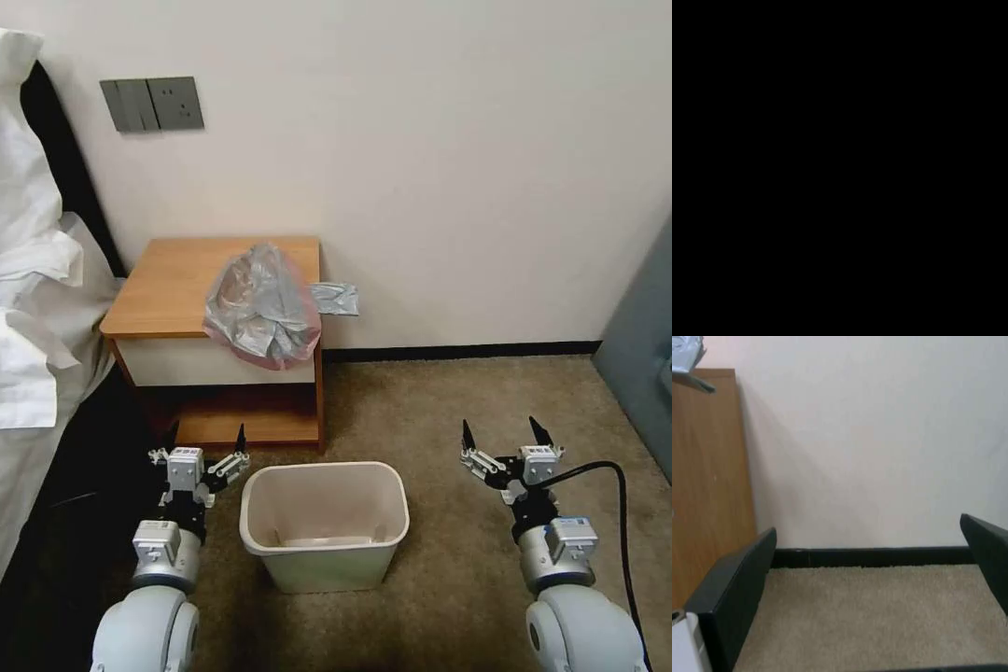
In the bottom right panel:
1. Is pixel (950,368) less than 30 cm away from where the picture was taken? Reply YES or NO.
NO
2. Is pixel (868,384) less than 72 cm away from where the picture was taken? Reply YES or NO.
YES
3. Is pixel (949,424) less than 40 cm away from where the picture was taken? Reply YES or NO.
NO
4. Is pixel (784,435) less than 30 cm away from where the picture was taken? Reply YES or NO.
NO
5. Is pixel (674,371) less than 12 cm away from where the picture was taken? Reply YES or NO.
NO
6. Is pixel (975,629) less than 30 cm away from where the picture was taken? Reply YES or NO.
NO
